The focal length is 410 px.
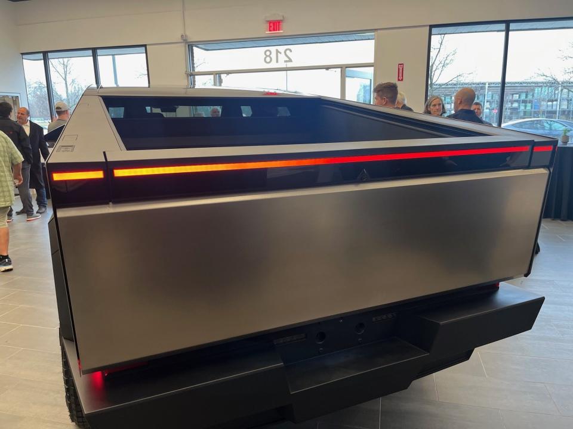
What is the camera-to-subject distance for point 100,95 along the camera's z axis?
2.11 meters

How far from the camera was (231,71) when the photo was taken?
9836 mm

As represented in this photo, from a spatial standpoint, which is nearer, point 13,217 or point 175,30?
point 13,217

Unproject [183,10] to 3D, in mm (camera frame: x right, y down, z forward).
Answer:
(-2403, -4771, 9641)

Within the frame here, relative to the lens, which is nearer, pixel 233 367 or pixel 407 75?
pixel 233 367

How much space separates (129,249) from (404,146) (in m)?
0.94

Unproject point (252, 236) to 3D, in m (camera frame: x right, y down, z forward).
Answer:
(-0.10, 0.06, 1.19)

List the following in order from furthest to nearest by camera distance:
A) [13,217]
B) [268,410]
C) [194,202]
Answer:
[13,217], [268,410], [194,202]

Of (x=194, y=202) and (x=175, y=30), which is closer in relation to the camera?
(x=194, y=202)

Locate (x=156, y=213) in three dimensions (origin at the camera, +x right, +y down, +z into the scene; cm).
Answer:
(-34, 0, 108)

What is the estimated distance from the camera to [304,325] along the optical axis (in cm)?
140

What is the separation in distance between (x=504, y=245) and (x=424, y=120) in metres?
0.73

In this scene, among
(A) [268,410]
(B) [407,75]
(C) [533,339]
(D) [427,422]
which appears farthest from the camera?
(B) [407,75]

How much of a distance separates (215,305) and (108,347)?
0.98 feet

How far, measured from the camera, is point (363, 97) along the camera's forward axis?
9.48 m

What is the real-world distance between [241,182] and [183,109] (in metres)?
1.99

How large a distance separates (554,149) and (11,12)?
13.0 metres

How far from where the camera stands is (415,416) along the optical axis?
2049 millimetres

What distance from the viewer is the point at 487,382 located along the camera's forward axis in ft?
7.68

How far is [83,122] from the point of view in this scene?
1491 millimetres

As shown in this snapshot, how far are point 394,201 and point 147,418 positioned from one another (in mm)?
985

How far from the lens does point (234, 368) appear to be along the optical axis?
124 cm

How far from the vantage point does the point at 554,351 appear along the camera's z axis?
8.74 feet
